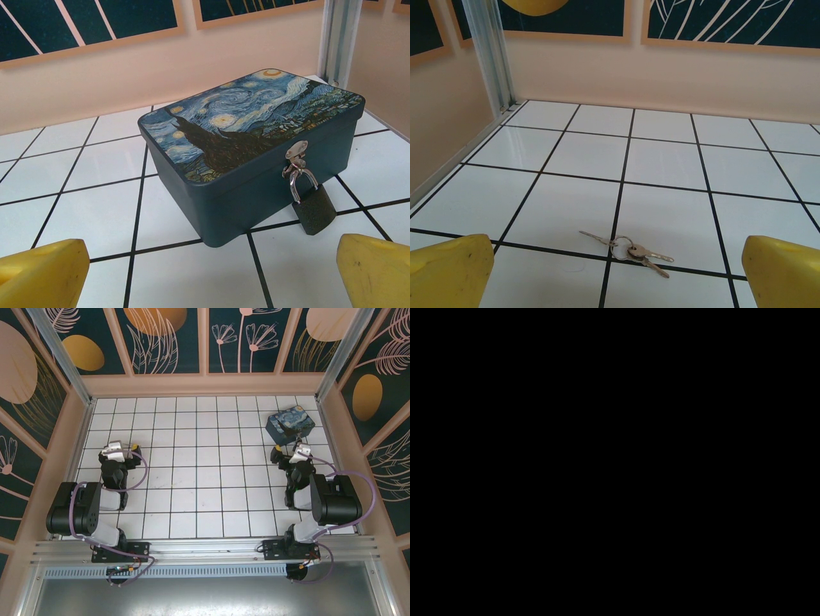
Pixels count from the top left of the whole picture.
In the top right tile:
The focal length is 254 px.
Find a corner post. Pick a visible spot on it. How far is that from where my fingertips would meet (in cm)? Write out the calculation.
Where the fingertips would meet: at (617, 248), depth: about 9.4 cm
Corner post: at (490, 57), depth: about 45.2 cm
Ahead = object depth - fingertip depth = 45.2 - 9.4 = 35.8 cm
Right of the fingertips: about -22.3 cm
Down from the fingertips: about -20.9 cm
Total distance = sqrt(ahead^2 + right^2 + down^2) = sqrt(35.8^2 + (-22.3)^2 + (-20.9)^2) = 47.1 cm
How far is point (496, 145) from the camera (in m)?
0.350
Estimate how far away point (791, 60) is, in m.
0.413
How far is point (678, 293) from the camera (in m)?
0.193
